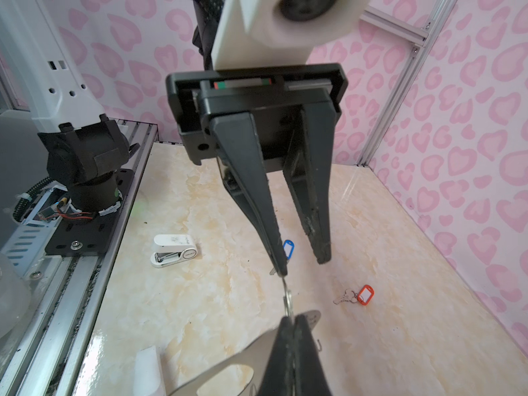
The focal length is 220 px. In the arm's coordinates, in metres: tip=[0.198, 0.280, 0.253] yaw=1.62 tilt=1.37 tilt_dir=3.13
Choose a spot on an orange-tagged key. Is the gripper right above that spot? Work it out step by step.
Orange-tagged key: pixel (355, 296)
Where the gripper would land: below the picture
Error right in the picture ≈ 0.193 m
Error up in the picture ≈ 0.177 m
Picture right, in the arm's axes = (cos(yaw), sin(yaw)) = (cos(1.62), sin(1.62)) = (-0.049, 0.999)
Picture up, in the arm's axes = (-sin(yaw), cos(yaw)) = (-0.999, -0.049)
Move = error right × picture right + error up × picture up = 0.193 × (-0.049, 0.999) + 0.177 × (-0.999, -0.049) = (-0.186, 0.184) m
New position = tip + move = (0.198, 0.280) + (-0.186, 0.184) = (0.012, 0.464) m
Length of the move = √((-0.186)² + 0.184²) = 0.262 m
Lined up (within 0.02 m)? 0.262 ≥ 0.02, so no
